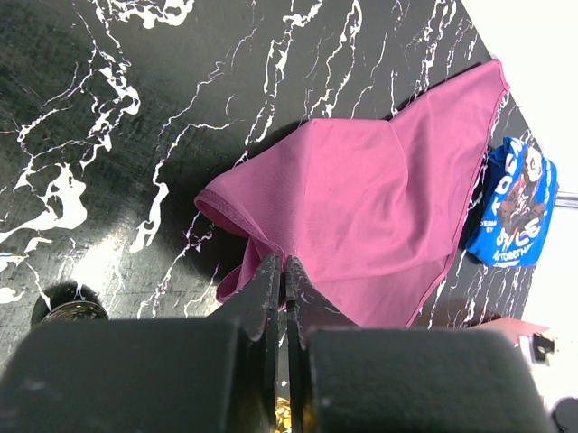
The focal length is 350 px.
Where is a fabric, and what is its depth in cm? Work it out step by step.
Location: (508, 238)
Edge pixels: (499, 266), (531, 147)
Size in pixels = √((531 − 499)² + (266 − 147)²) = 123 px
Actual size ≈ 20.3 cm
Distance = focal length × actual size / size in pixels = 350 × 20.3 / 123 = 57.8 cm
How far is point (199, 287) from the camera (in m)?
0.28
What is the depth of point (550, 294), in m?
0.77
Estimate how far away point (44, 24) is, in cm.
19.6
